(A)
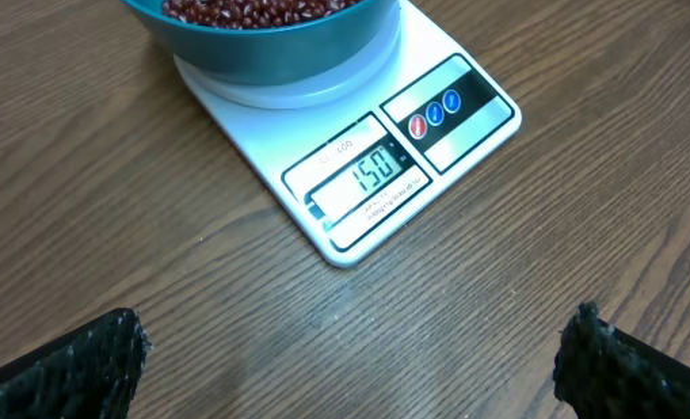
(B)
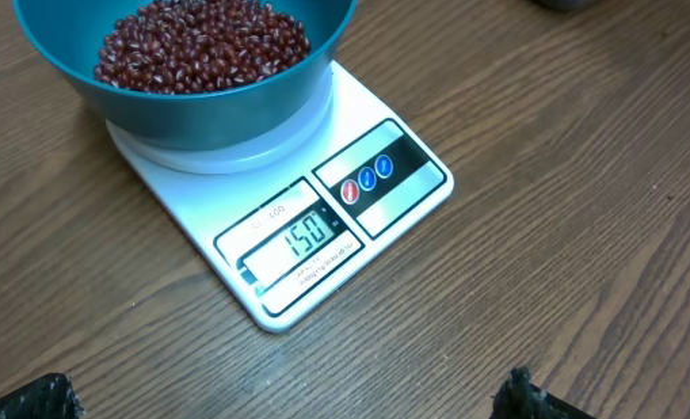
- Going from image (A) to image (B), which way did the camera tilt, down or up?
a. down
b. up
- b. up
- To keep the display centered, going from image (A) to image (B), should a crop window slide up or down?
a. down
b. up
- a. down
